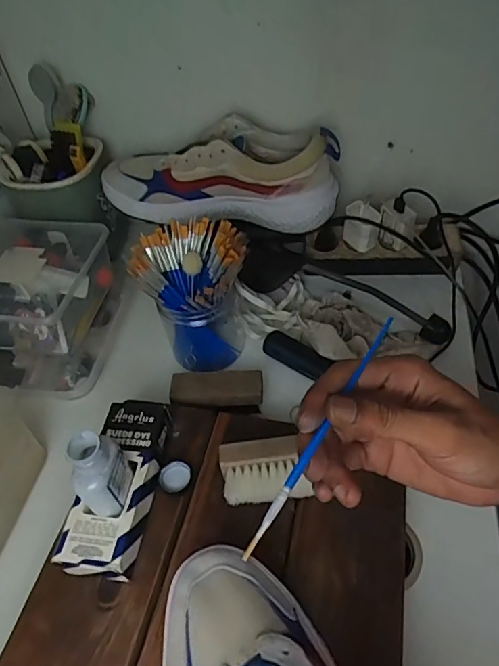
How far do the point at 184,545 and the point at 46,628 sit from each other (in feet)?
0.38

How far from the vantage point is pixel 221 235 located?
496mm

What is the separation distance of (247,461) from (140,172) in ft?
1.26

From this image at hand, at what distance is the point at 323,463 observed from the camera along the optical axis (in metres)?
0.28

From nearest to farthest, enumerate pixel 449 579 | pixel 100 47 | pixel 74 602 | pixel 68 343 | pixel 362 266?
pixel 74 602, pixel 449 579, pixel 68 343, pixel 362 266, pixel 100 47

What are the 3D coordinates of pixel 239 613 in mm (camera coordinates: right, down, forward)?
(-6, 176, 304)

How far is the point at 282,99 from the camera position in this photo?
674 millimetres

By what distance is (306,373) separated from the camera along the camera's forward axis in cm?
53.5

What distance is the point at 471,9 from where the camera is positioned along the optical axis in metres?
0.29

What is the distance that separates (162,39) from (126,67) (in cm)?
10.3

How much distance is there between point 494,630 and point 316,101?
61.6cm

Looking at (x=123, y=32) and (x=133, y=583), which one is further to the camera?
(x=123, y=32)

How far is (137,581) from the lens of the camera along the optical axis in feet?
1.25

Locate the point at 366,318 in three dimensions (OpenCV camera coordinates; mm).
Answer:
(138, -17, 571)

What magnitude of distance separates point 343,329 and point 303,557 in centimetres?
26.2

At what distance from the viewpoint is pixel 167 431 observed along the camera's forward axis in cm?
45.6

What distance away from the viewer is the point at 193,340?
55.4 centimetres

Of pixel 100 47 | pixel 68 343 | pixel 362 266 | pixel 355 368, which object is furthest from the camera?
pixel 100 47

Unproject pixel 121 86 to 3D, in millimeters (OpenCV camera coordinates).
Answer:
(-202, -388, 763)

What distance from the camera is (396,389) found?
293 mm

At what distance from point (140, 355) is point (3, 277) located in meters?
0.18

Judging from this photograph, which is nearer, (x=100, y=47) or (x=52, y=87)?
(x=52, y=87)
